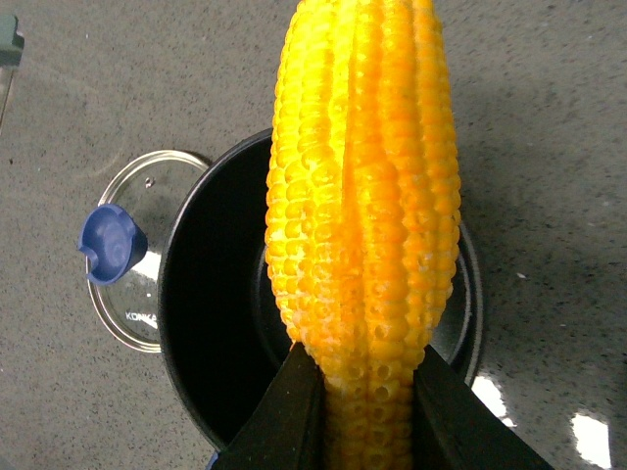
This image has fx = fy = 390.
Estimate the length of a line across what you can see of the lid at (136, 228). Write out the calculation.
Actual span: about 15.9 cm
Endpoints: (110, 331), (157, 152)
Span in pixels = sqrt((157 - 110)^2 + (331 - 152)^2) = 185 px
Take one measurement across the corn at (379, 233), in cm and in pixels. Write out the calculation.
Actual span: about 4.2 cm
Endpoints: (267, 231), (458, 236)
Span in pixels = sqrt((458 - 267)^2 + (236 - 231)^2) = 191 px
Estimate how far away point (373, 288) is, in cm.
7.6
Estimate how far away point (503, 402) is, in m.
0.21
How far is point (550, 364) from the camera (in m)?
0.20
